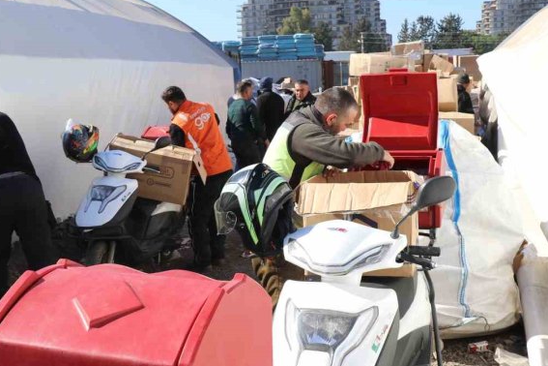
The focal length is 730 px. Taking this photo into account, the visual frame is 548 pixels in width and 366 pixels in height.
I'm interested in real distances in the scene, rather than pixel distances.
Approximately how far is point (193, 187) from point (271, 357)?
15.3ft

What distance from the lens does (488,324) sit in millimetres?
4653

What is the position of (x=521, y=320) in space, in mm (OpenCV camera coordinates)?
(1613, 896, 4854)

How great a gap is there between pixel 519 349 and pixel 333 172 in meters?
1.75

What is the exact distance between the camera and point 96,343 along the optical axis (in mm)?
1584

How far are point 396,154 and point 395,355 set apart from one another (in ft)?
6.39

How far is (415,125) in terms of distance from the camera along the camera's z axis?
4.95m

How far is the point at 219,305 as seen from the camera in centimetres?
164

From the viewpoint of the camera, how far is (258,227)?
2934 millimetres

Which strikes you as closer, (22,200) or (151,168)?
(22,200)

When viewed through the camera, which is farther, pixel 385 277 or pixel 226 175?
pixel 226 175

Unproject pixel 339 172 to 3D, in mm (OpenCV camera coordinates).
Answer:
(353, -54, 3988)

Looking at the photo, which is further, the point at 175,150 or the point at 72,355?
the point at 175,150

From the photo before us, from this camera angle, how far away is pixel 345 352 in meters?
2.50

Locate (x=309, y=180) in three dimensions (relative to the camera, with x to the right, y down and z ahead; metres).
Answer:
(0.18, -0.01, 3.83)

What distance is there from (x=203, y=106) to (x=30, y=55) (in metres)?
1.75

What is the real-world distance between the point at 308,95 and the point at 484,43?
177ft

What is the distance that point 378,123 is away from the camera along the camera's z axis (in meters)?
4.93

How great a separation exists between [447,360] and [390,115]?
165cm

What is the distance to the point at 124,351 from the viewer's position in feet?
5.12

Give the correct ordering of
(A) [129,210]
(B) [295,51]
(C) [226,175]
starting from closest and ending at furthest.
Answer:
(A) [129,210] < (C) [226,175] < (B) [295,51]

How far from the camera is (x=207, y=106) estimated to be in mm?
6810

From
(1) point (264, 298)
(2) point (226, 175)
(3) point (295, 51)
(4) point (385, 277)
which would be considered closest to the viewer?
(1) point (264, 298)
